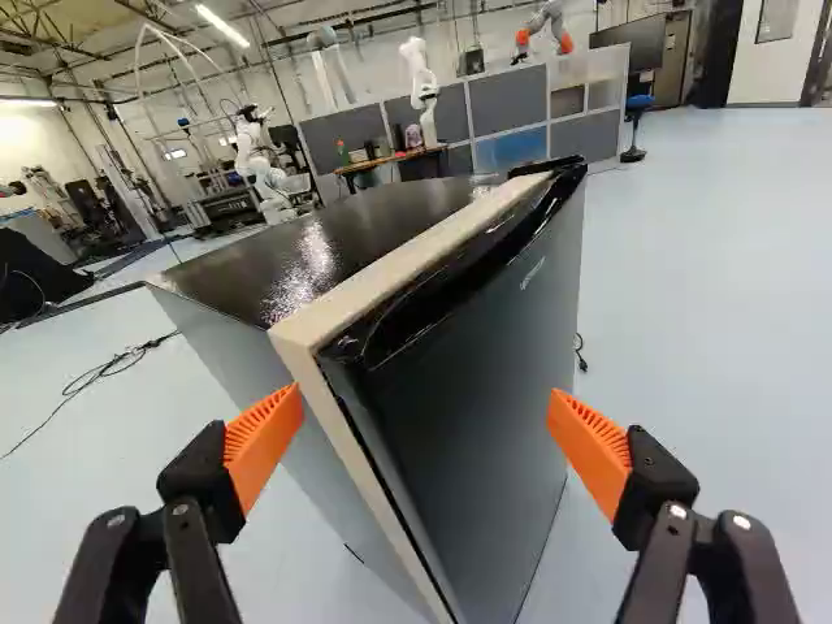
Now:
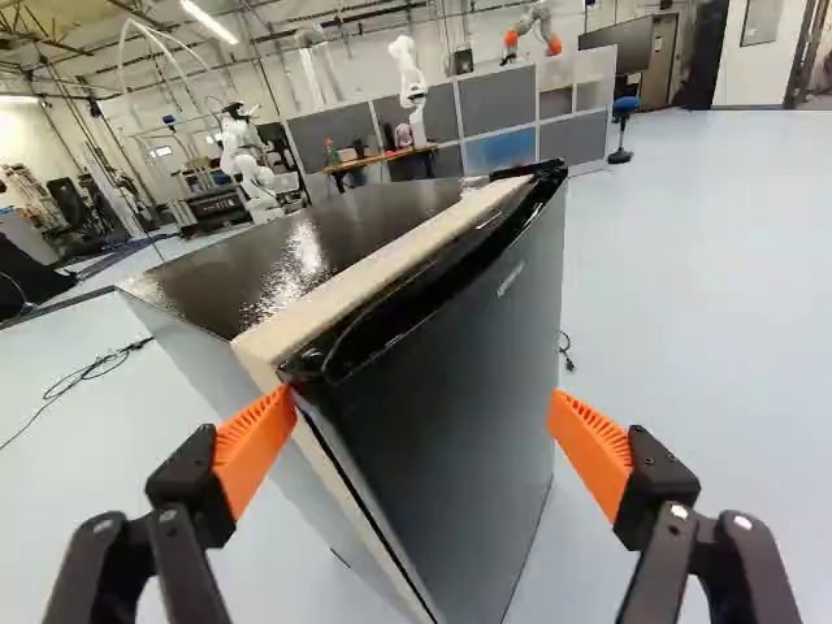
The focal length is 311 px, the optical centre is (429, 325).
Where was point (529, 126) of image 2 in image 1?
[540, 125]
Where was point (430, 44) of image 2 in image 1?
[441, 45]
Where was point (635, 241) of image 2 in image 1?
[648, 240]
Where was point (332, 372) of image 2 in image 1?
[367, 358]
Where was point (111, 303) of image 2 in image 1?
[127, 302]
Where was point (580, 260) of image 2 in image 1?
[592, 260]
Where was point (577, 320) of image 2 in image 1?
[594, 319]
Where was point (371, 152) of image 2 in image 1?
[381, 153]
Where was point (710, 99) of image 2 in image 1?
[724, 97]
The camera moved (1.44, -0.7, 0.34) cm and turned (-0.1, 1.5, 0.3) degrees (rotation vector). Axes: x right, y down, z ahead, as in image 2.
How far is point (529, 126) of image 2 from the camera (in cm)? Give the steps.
Match in image 1: (540, 125)
Lens distortion: small
Corrected for the turn = (540, 125) rotated by (0.1, -1.5, -0.3) degrees = (530, 125)
Disparity in x = 530 - 529 = 1 px, too small to triangulate
Depth: about 340.6 cm
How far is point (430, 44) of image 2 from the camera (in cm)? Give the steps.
Match in image 1: (441, 45)
Lens distortion: small
Corrected for the turn = (441, 45) rotated by (0.1, -1.5, -0.3) degrees = (431, 44)
Disparity in x = 431 - 430 = 1 px, too small to triangulate
Depth: about 667.3 cm
